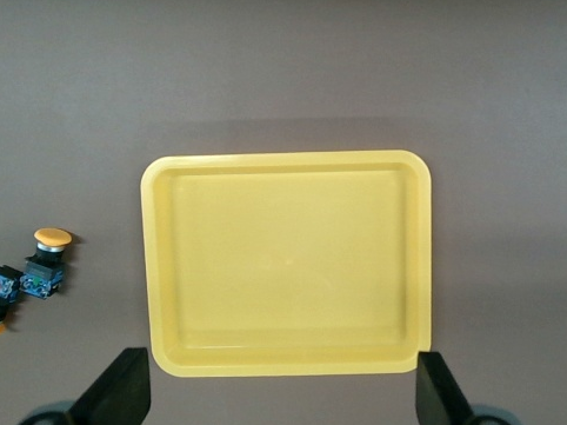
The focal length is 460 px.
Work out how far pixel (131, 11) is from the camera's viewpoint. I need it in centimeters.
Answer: 54 centimetres
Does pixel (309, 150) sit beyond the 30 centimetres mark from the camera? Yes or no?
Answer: Yes
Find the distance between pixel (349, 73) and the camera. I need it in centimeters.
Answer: 53 centimetres
